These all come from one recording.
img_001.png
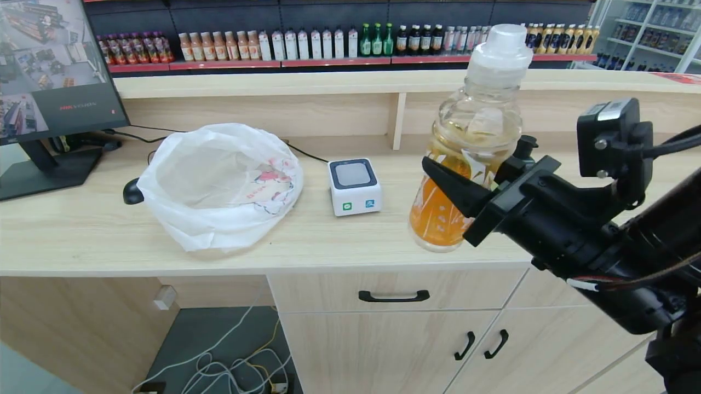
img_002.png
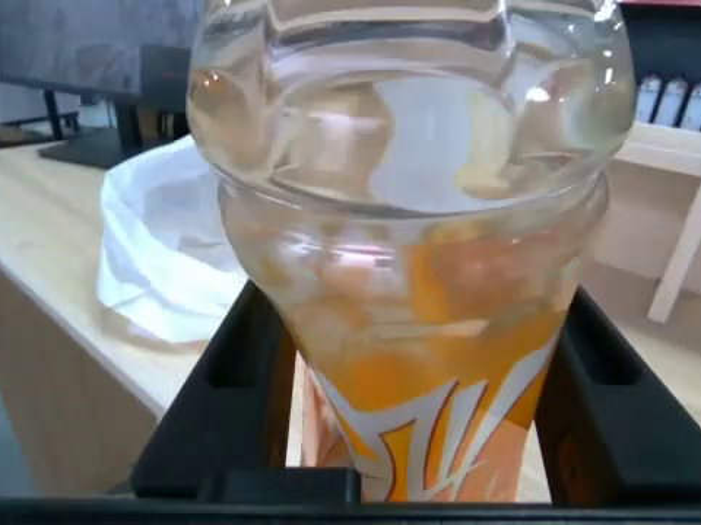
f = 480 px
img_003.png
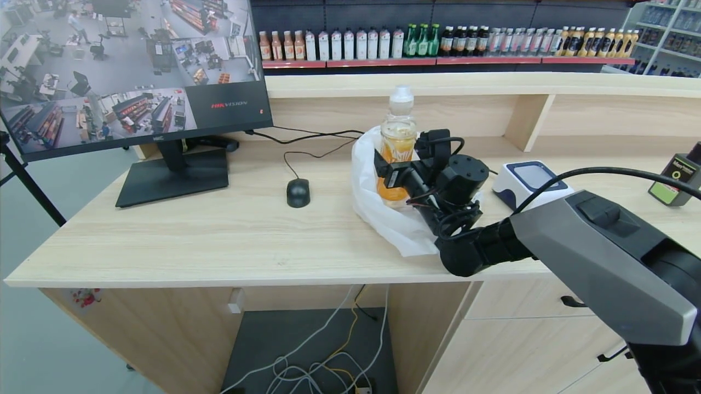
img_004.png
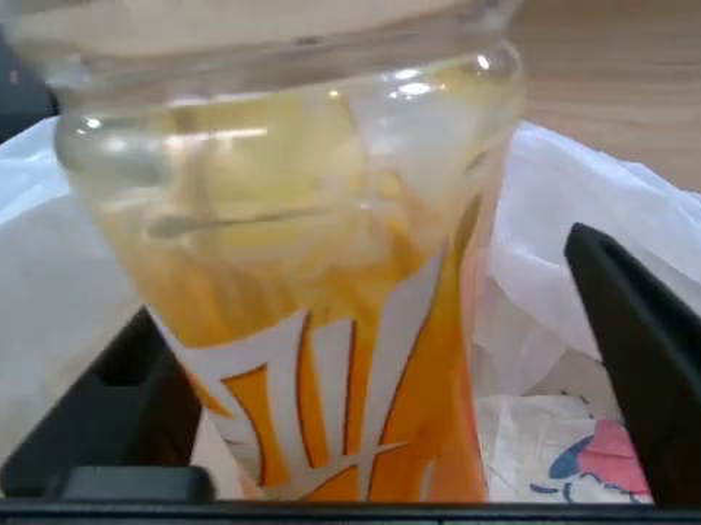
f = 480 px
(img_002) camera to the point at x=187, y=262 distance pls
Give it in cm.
About 50.2 cm

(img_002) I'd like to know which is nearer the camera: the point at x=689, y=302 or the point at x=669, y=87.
The point at x=689, y=302

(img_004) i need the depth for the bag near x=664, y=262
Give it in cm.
About 17.8 cm

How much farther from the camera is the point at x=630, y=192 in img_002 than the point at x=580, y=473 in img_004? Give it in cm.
38.0 cm

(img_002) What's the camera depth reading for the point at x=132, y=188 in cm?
About 51.9 cm

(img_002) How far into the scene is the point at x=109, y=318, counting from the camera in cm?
About 48.4 cm

